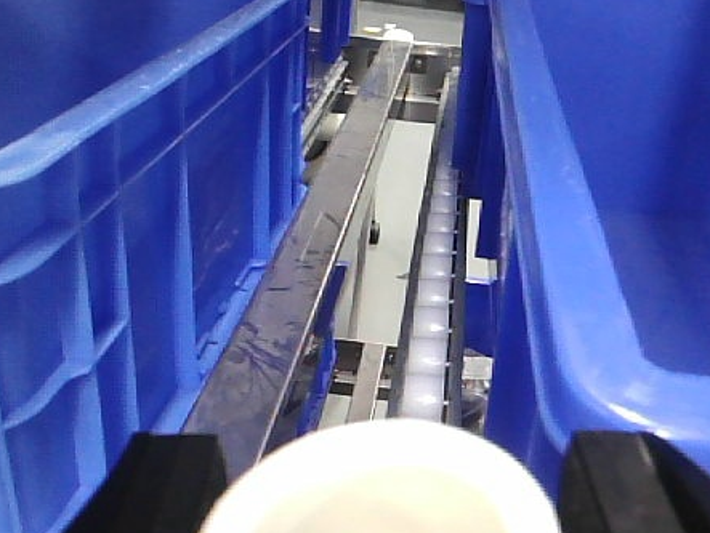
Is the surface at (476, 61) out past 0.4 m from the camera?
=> yes
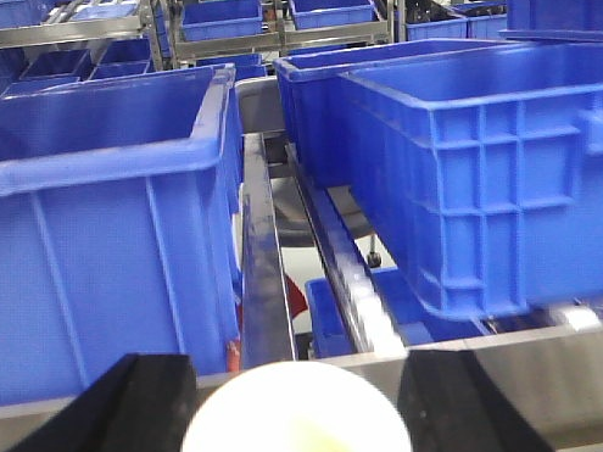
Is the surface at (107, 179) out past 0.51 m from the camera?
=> no
